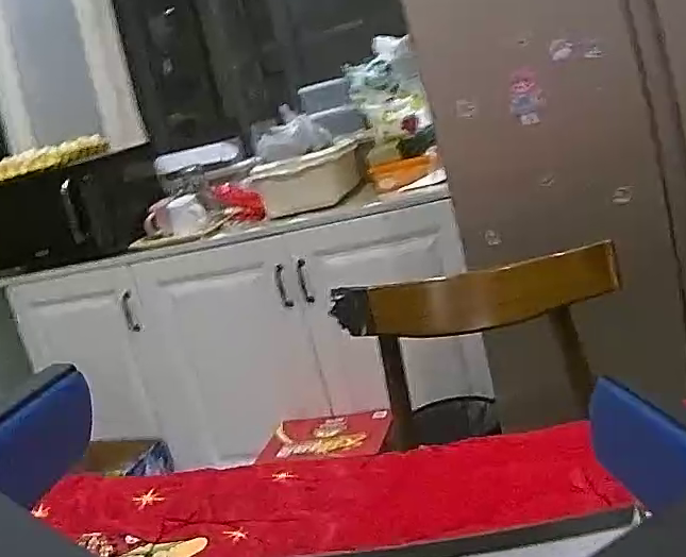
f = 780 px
Query: Need the camera-distance difference: the surface at (x=289, y=186) minus the surface at (x=202, y=529).
Result: 1.32 meters.
Query: Need the camera-distance difference: the surface at (x=240, y=264) minus the surface at (x=498, y=37).
Result: 0.63 meters.
Query: Need the camera-distance difference: the surface at (x=65, y=304) minus the surface at (x=584, y=522).
Result: 1.67 meters.
Query: how far the surface at (x=584, y=522) from the surface at (x=65, y=304)
Result: 1.91 meters.
